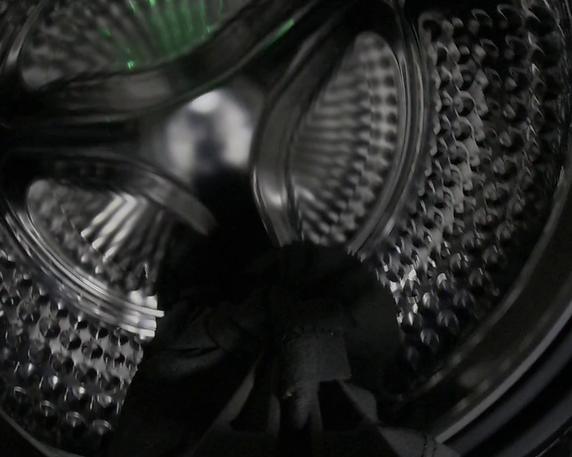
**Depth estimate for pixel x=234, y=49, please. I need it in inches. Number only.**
5

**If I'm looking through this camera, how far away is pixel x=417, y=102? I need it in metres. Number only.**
0.23

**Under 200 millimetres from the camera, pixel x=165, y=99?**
yes

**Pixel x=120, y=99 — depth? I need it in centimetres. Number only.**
13

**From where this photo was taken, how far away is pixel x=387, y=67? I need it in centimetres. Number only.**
22

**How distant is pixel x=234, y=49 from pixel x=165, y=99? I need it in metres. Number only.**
0.07

